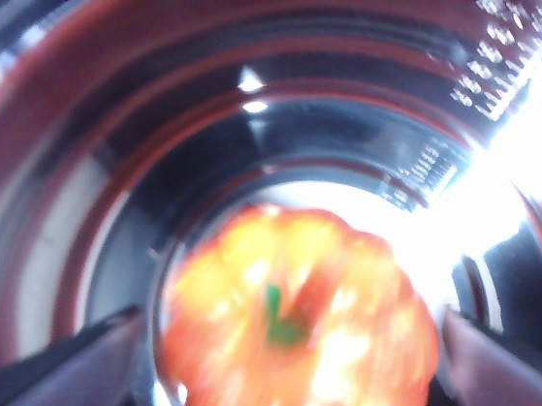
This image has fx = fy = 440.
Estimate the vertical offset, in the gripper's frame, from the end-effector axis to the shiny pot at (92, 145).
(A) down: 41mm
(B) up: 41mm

B

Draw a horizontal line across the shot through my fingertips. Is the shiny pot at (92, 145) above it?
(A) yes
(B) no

A

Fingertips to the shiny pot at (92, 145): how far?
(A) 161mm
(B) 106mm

B

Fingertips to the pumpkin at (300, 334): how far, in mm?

22mm

